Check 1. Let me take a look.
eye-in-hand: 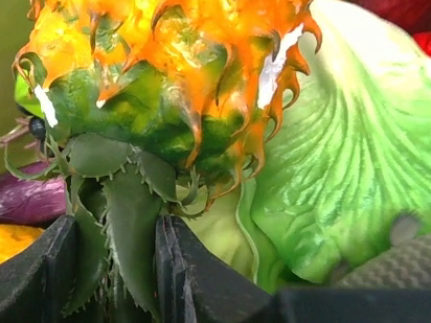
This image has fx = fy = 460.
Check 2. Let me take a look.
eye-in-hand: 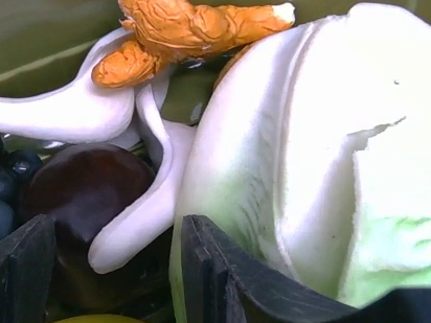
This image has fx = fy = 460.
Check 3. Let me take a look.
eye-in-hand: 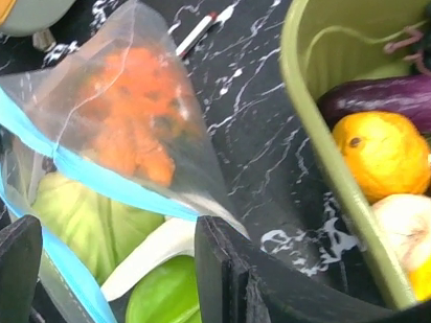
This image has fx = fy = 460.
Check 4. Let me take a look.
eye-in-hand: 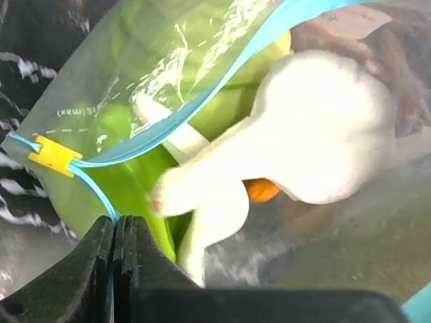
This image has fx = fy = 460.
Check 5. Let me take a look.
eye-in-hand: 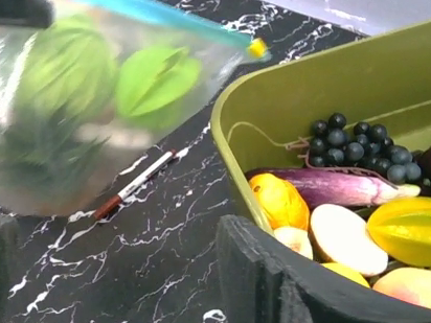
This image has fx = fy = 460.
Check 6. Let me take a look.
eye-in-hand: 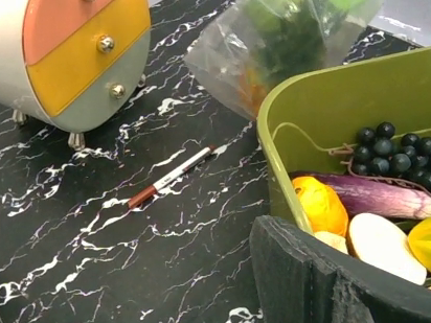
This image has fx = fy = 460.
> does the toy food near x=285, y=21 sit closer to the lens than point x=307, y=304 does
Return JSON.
{"value": false}
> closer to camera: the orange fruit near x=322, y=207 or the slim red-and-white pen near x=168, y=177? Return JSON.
{"value": "orange fruit"}
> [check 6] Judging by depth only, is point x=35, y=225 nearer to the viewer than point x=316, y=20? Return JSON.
{"value": false}
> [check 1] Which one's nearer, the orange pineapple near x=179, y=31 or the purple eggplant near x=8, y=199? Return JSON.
{"value": "orange pineapple"}
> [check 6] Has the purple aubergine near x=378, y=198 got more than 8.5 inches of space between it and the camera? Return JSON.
{"value": true}
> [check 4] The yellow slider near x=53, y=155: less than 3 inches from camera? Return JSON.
{"value": false}
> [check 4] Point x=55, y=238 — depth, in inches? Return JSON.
{"value_in": 11.4}
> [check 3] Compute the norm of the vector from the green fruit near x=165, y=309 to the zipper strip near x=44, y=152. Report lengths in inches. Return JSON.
{"value_in": 5.3}
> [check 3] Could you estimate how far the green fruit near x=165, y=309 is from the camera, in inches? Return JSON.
{"value_in": 10.4}
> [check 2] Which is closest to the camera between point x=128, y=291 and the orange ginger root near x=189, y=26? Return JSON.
{"value": "orange ginger root near x=189, y=26"}
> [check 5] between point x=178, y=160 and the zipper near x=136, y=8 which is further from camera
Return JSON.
{"value": "point x=178, y=160"}
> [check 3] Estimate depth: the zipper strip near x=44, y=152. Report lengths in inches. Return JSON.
{"value_in": 6.7}
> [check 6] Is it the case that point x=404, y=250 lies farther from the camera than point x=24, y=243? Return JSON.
{"value": false}
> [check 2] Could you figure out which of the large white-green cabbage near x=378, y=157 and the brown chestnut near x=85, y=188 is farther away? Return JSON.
{"value": "brown chestnut"}
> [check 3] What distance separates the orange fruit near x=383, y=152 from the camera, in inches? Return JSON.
{"value_in": 11.6}
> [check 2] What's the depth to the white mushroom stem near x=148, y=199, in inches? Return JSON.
{"value_in": 6.4}
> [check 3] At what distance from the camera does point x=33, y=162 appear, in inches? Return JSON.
{"value_in": 7.3}
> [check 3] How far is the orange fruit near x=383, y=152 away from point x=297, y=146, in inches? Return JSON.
{"value_in": 4.9}
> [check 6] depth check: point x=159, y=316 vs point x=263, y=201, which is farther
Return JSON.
{"value": "point x=263, y=201"}
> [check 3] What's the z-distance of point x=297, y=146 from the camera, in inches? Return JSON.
{"value_in": 16.4}
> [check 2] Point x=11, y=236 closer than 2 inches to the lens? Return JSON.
{"value": false}
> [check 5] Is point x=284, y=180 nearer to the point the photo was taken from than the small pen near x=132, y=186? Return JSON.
{"value": true}
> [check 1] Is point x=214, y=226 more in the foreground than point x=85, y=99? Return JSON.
{"value": false}
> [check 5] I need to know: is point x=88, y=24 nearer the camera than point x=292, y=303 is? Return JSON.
{"value": false}
